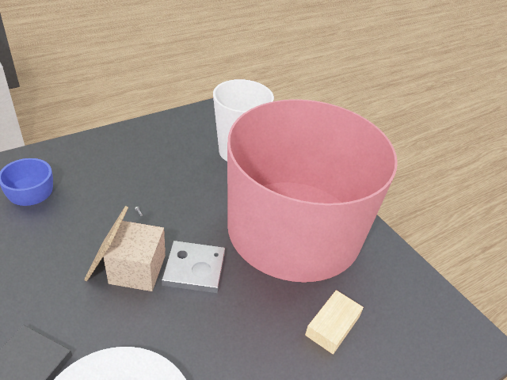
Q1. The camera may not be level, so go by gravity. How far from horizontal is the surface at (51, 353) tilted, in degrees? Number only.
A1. 0

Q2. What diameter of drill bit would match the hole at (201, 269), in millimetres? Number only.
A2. 24

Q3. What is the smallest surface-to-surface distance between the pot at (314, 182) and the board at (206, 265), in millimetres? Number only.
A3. 15

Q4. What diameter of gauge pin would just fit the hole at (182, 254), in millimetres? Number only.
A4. 13

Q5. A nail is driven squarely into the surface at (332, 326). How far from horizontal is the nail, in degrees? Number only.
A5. 90

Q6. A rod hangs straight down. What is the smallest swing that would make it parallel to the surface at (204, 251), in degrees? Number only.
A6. 90

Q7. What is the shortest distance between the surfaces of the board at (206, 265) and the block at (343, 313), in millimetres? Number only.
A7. 114

